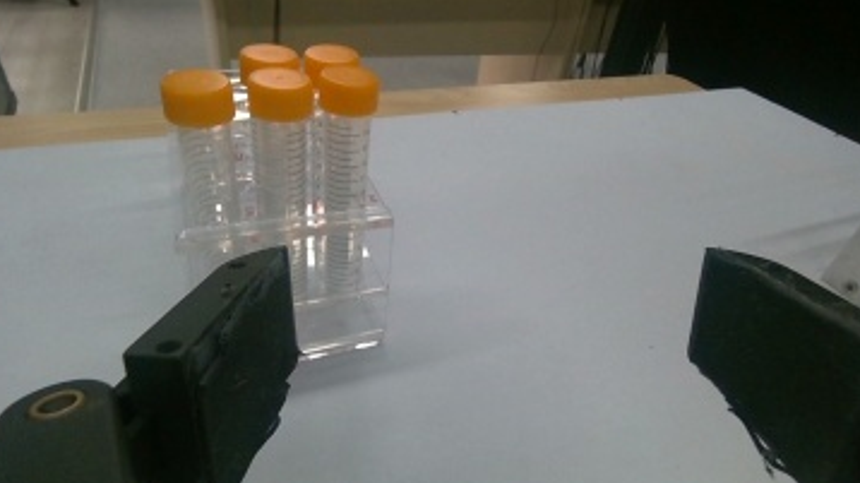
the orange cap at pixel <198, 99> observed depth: 6.1 inches.
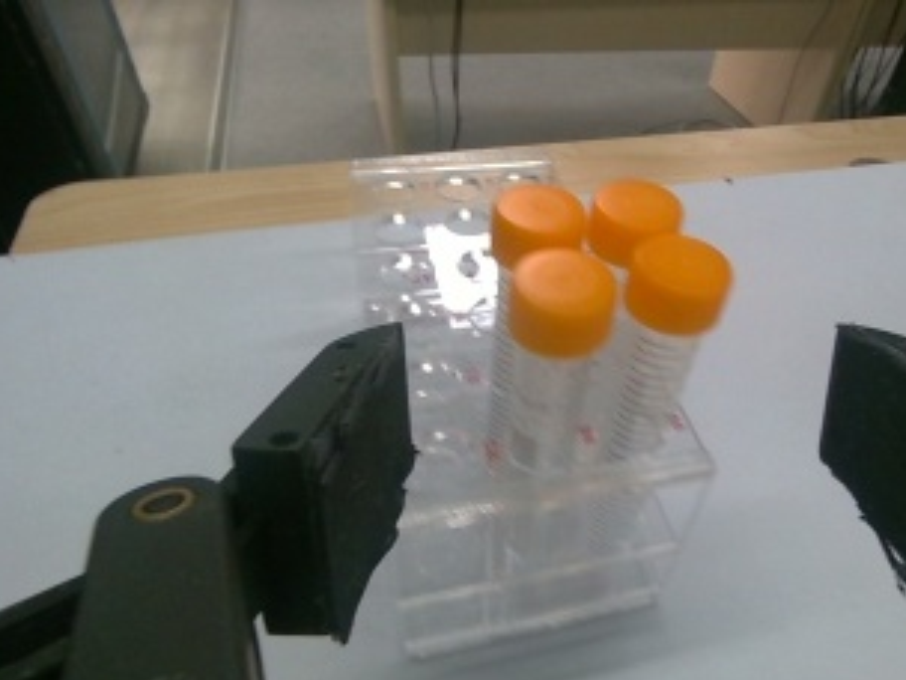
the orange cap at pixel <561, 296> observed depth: 4.7 inches.
